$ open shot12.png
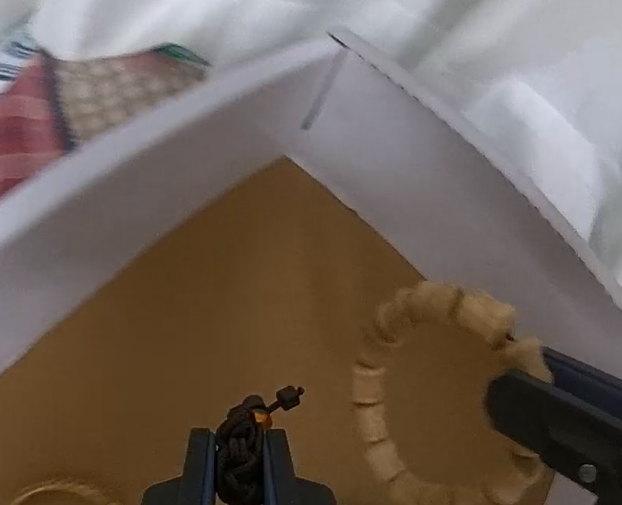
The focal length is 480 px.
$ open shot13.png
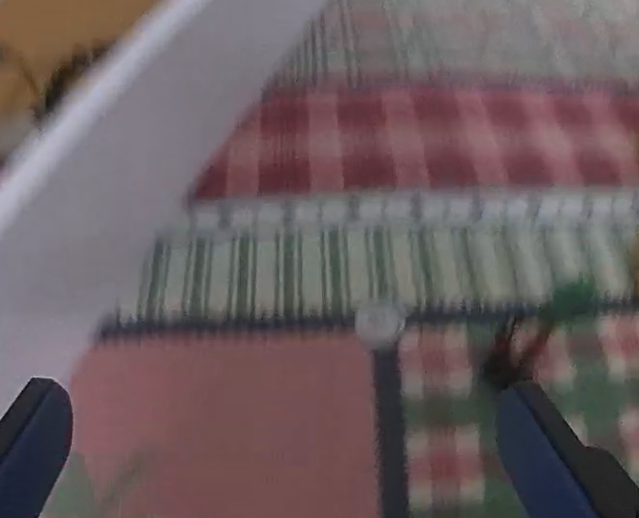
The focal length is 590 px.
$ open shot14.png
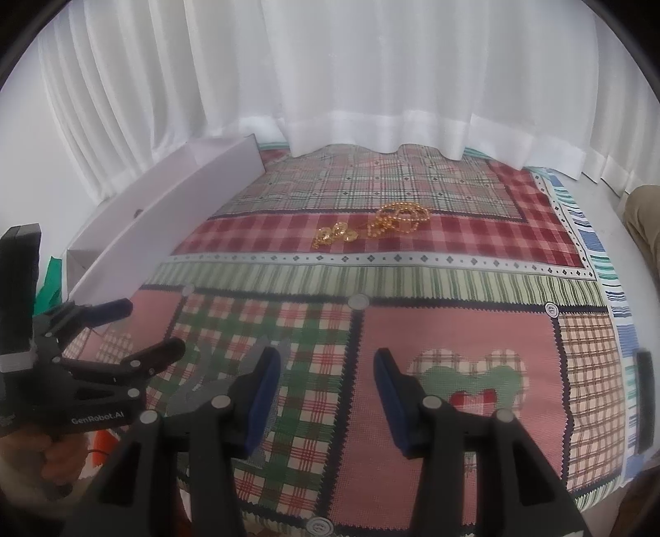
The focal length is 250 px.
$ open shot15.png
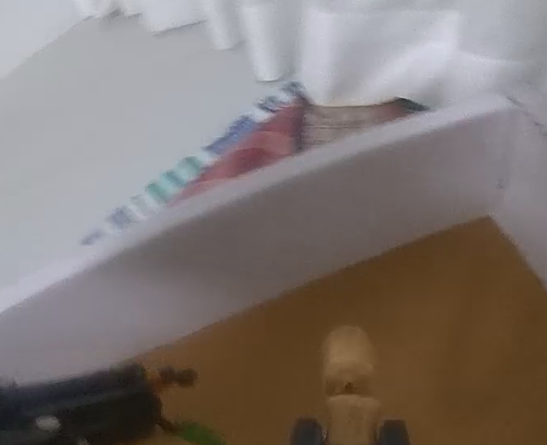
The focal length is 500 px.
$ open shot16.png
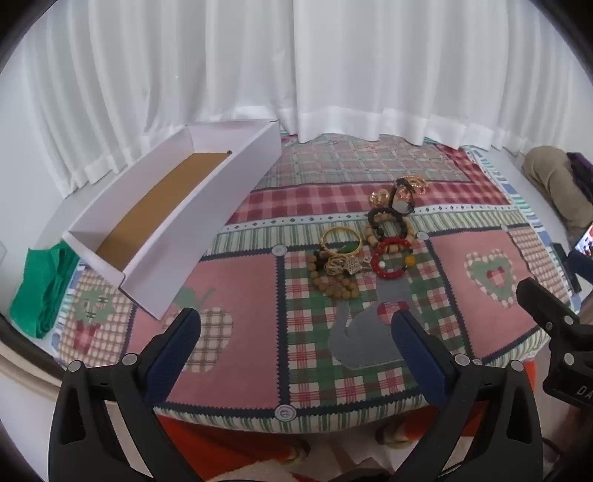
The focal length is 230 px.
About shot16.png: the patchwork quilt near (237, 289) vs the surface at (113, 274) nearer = the surface at (113, 274)
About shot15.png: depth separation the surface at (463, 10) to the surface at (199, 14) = 32.3 cm
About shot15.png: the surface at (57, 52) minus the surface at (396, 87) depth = 35.7 cm
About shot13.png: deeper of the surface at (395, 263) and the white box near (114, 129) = the surface at (395, 263)
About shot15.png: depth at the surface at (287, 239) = 27.3 cm
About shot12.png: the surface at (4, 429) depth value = 17.1 cm
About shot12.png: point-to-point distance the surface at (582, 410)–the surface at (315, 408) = 16.3 cm
